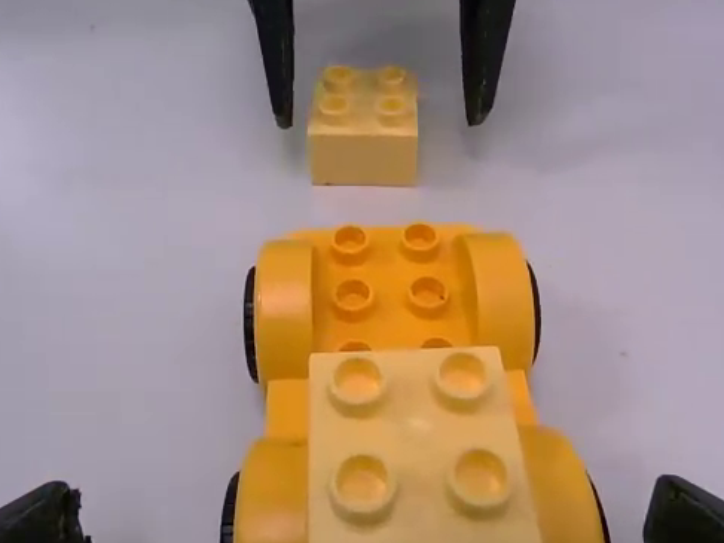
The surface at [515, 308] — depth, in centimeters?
11.6
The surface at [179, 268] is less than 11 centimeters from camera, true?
no
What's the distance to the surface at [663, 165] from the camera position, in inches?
7.4
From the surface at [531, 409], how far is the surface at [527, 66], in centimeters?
16.0
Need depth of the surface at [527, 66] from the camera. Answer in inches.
9.0
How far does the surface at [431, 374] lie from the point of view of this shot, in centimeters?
9.3
